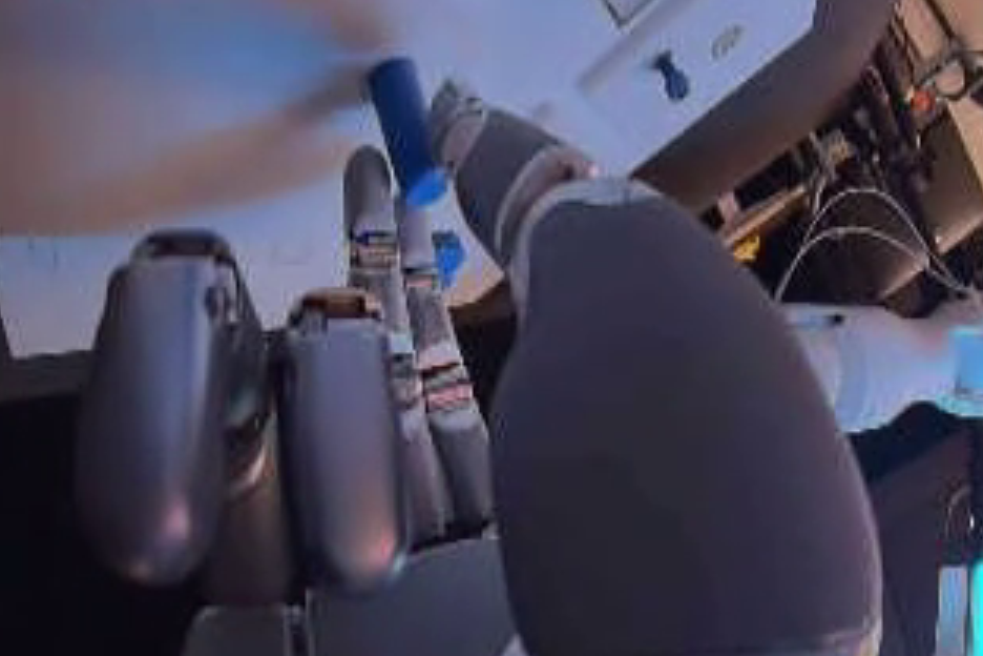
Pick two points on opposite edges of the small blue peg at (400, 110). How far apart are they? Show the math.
Physical size ~ 4.2 cm
Edges: (385, 60), (428, 202)
Apparent size = sqrt((428 - 385)**2 + (202 - 60)**2) = 148 px
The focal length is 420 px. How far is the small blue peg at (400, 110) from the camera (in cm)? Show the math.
Distance = focal length * physical size / apparent size = 420 * 4.2 / 148 = 11.9 cm
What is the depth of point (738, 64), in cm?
26.3
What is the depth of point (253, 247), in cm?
17.6
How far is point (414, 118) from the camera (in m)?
0.119
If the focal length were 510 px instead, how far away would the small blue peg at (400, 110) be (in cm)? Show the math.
Distance = focal length * physical size / apparent size = 510 * 4.2 / 148 = 14.5 cm
